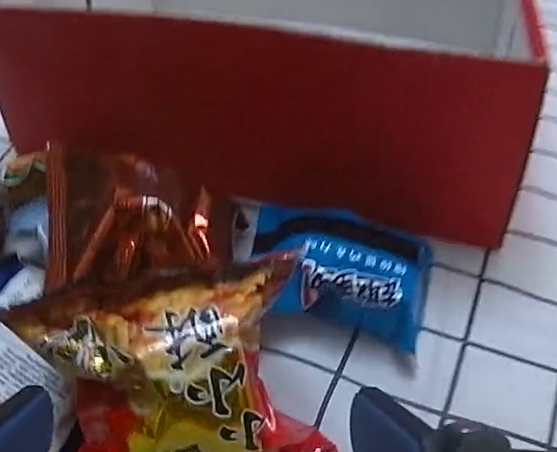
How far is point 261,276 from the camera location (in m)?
0.201

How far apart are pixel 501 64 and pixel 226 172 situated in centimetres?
14.9

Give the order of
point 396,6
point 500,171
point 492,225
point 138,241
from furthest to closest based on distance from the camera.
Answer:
point 396,6 > point 492,225 > point 500,171 > point 138,241

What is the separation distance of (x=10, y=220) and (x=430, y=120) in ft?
0.659

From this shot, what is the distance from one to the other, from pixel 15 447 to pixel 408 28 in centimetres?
41.6

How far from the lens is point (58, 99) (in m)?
0.307

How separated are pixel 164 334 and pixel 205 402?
24 mm

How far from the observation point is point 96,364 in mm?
183

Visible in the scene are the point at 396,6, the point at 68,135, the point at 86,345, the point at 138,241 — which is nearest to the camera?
the point at 86,345

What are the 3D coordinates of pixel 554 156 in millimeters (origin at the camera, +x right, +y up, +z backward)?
(173, 44, -354)

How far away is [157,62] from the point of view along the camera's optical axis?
270mm

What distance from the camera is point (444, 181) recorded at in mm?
274

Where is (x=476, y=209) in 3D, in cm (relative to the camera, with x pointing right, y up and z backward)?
(9.4, 0.8, -28.2)

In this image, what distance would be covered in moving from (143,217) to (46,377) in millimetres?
74

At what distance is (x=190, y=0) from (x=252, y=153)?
239mm

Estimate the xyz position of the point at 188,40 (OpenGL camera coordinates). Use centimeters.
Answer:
(-3.8, 8.0, -25.6)

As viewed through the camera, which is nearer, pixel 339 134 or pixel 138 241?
pixel 138 241

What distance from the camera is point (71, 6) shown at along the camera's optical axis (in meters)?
0.366

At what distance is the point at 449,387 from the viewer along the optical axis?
24.7 centimetres

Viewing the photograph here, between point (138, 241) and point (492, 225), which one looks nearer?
point (138, 241)

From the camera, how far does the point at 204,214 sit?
24.6 cm

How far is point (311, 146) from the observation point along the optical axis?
0.283 meters

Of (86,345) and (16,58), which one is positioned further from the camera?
(16,58)
